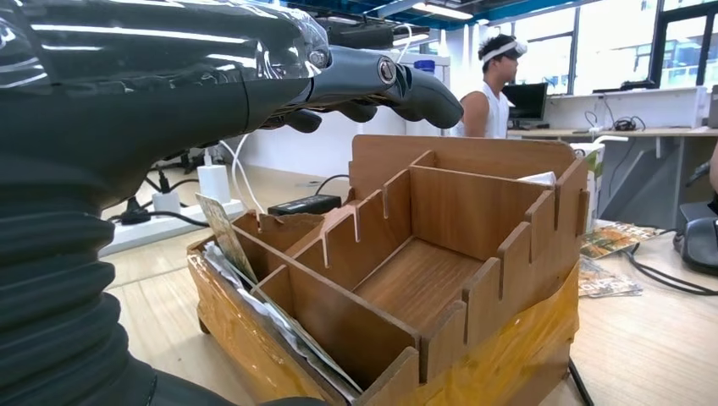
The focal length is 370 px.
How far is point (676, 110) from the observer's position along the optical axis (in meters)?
1.701

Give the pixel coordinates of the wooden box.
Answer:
[441, 255]

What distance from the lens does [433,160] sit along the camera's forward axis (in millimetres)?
245

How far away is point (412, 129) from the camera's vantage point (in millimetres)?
523

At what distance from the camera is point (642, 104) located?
1.787 meters

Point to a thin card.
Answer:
(221, 231)
